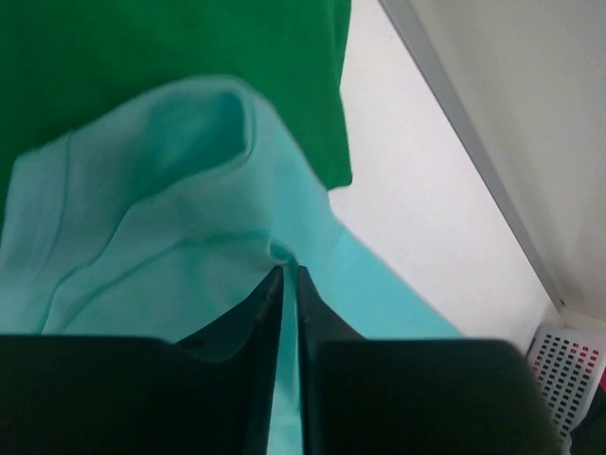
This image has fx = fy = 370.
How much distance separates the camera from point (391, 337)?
roughly 329 millimeters
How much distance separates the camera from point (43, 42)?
roughly 110 millimeters
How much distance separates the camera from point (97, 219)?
roughly 124 millimeters
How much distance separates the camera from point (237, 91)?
roughly 137 millimeters
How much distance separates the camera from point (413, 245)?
roughly 322 millimeters
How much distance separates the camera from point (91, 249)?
roughly 127 millimeters
